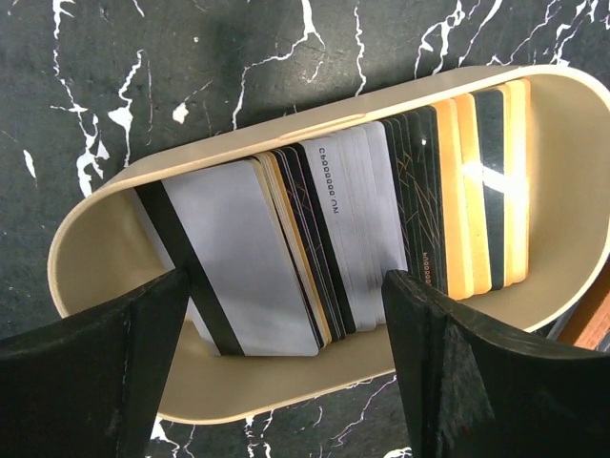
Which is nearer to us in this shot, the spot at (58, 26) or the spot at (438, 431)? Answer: the spot at (438, 431)
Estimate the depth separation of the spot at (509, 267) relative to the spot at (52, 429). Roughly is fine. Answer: about 9 cm
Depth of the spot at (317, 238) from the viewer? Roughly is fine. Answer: about 14 cm
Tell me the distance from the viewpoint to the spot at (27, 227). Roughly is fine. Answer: about 15 cm
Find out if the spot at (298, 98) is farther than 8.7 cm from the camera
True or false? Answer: true
